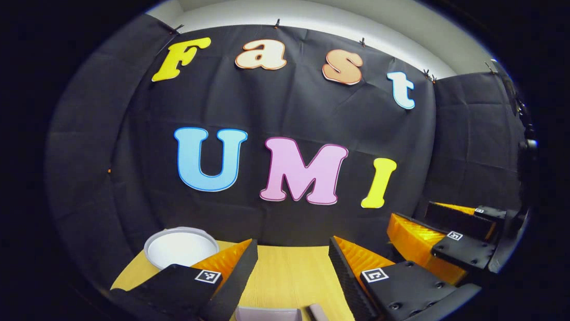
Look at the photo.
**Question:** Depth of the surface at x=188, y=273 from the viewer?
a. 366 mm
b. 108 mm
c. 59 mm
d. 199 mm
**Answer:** c.

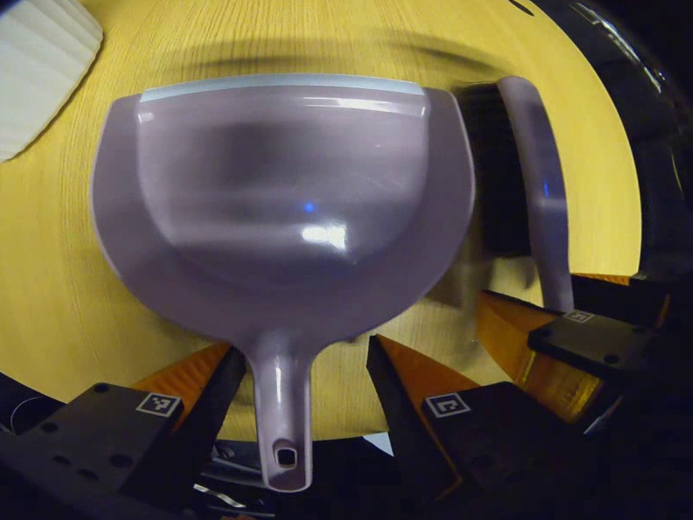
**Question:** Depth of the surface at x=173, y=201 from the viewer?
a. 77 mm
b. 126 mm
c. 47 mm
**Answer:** b.

